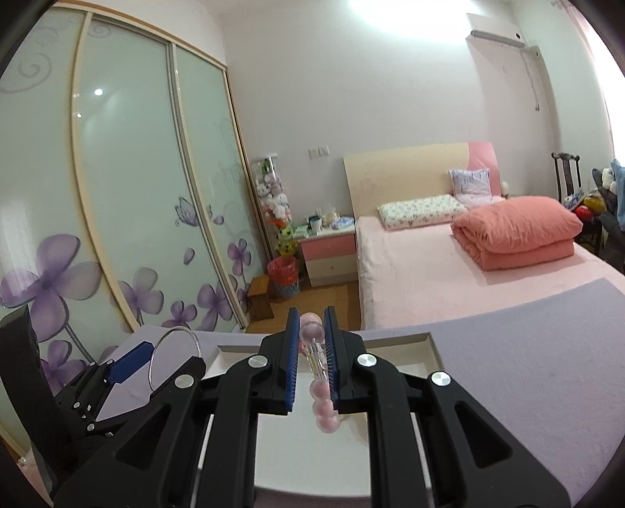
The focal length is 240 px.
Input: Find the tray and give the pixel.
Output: x=425, y=348
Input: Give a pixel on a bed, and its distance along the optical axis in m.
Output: x=449, y=266, 1.050 meters
